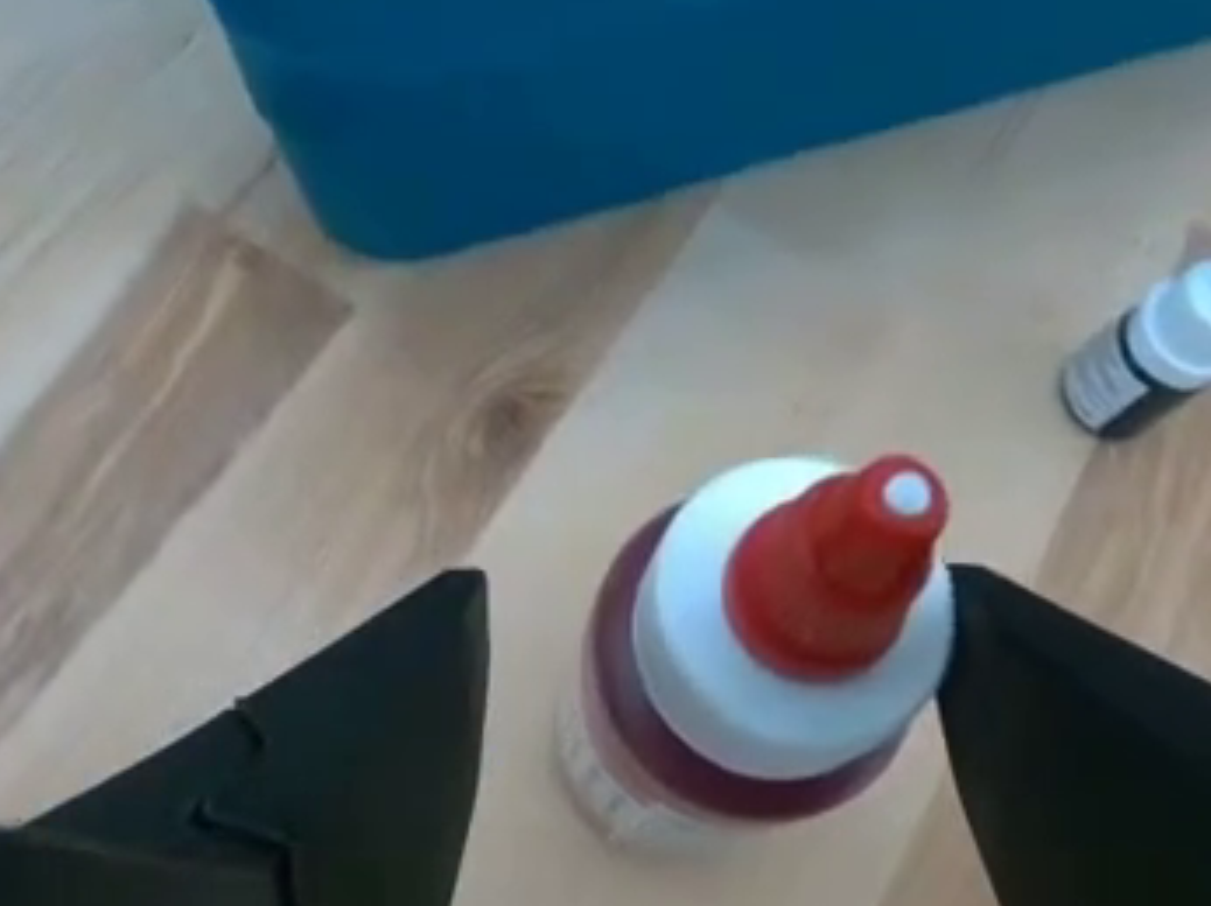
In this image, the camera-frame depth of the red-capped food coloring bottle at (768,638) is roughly 0.095 m.
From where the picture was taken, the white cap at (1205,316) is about 0.183 m away.
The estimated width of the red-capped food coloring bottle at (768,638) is 0.036 m.
